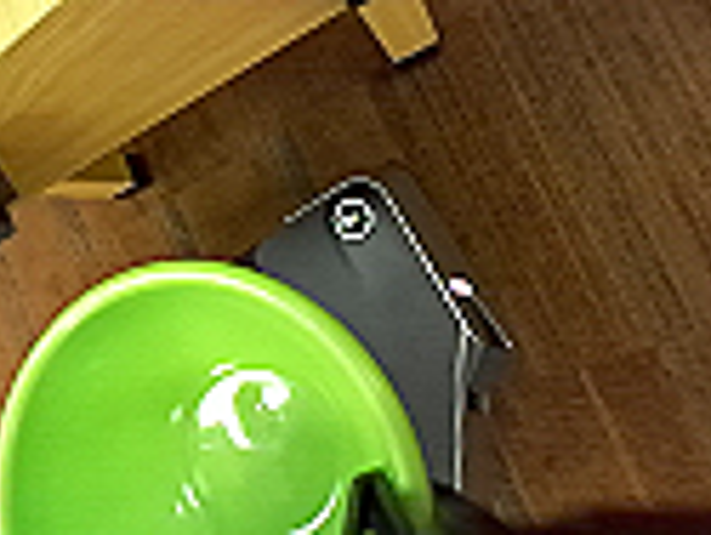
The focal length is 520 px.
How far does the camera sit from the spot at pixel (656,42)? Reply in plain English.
Estimated at 82.2 centimeters.

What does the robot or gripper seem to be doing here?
Holding or moving a green bowl

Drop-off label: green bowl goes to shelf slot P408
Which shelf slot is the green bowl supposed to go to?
P408

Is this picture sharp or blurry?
Blurry and low-resolution

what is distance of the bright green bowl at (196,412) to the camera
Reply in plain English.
Around 17.8 centimeters.

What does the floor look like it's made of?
Dark brown wood

